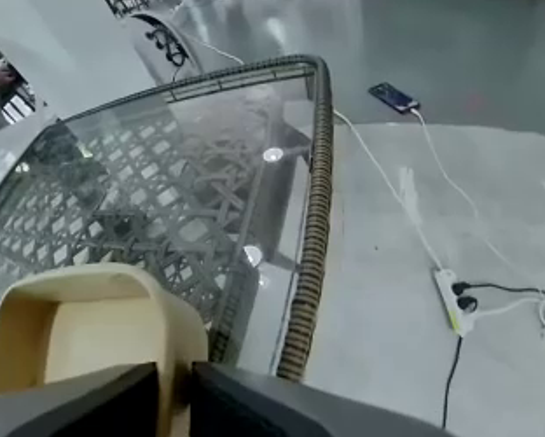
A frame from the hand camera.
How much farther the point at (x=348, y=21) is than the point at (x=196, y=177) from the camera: 971 mm.
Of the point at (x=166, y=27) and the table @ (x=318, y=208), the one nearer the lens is the table @ (x=318, y=208).
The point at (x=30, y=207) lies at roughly 307 mm from the camera.
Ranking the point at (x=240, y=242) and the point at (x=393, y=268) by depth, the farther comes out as the point at (x=393, y=268).
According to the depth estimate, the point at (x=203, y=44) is 1451 mm from the camera.
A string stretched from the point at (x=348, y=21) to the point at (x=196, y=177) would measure 1437 mm.
